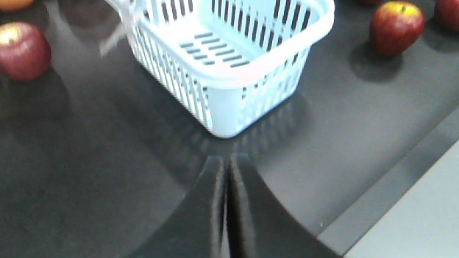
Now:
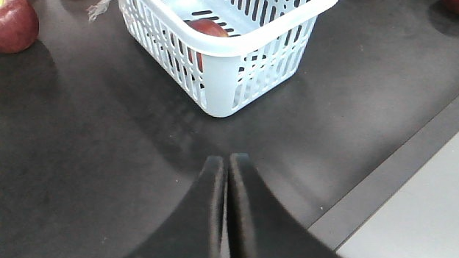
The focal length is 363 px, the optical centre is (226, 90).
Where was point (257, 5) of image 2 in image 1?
[256, 28]
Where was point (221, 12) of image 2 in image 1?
[221, 34]
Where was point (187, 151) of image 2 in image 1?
[193, 171]
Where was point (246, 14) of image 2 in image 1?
[246, 36]
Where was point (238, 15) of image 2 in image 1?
[238, 37]
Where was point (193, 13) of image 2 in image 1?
[195, 36]
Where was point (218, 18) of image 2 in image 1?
[219, 39]
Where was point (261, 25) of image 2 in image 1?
[261, 47]
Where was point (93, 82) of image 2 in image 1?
[103, 107]
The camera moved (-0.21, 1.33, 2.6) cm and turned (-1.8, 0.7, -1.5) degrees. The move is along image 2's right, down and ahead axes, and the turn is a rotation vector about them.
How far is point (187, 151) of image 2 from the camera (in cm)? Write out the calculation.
Same point in image 1: (193, 171)
Lens distortion: small
Corrected for the turn = (193, 171) rotated by (1.8, -0.7, 1.5) degrees = (187, 158)
Shift in y = 158 - 151 = 7 px, too small to triangulate
Depth by eye ≈ 41.6 cm
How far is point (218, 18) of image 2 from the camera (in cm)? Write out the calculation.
Same point in image 1: (219, 39)
Lens distortion: small
Corrected for the turn = (219, 39) rotated by (1.8, -0.7, 1.5) degrees = (216, 27)
Shift in y = 27 - 18 = 9 px, too small to triangulate
Depth by eye ≈ 57.0 cm
